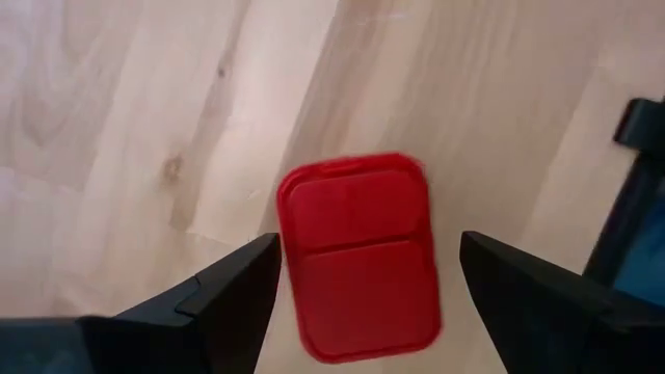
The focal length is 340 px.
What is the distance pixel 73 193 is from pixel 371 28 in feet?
0.58

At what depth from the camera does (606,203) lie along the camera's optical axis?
0.19 metres

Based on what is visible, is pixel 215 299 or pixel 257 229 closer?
pixel 215 299

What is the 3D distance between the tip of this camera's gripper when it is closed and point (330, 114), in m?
0.09

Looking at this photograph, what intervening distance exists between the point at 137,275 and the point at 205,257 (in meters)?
0.04

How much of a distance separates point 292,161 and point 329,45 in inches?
2.45

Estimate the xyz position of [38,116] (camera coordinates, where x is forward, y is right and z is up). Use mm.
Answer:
(168, -149, 37)

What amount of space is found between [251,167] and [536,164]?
6.09 inches

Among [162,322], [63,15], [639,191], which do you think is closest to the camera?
[162,322]

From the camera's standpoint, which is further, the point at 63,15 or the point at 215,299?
the point at 63,15

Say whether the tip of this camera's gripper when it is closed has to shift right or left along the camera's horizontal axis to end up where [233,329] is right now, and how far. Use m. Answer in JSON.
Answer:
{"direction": "left", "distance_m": 0.033}

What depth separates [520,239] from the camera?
0.19m

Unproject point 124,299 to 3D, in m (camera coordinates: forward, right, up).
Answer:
(0.183, -0.116, -0.060)

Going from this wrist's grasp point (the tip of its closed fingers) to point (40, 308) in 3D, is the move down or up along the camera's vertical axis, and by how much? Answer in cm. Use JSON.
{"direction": "down", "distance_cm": 4.5}

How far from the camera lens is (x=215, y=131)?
173 mm

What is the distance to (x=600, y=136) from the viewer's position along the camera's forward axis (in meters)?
0.18

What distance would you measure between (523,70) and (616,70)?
0.05 meters

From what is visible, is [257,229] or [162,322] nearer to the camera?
[162,322]

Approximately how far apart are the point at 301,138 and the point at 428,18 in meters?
0.09

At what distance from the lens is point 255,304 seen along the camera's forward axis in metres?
0.09

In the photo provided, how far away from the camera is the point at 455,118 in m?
0.18

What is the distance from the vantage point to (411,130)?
17.8cm

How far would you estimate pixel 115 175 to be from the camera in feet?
0.57

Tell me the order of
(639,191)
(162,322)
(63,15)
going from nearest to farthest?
(162,322) → (63,15) → (639,191)

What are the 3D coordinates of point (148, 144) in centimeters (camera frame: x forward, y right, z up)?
(17.2, -9.6, 2.4)

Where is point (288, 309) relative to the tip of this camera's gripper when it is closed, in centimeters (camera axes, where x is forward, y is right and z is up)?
(7.9, -3.6, -4.7)

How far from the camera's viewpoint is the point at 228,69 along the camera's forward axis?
0.17 metres
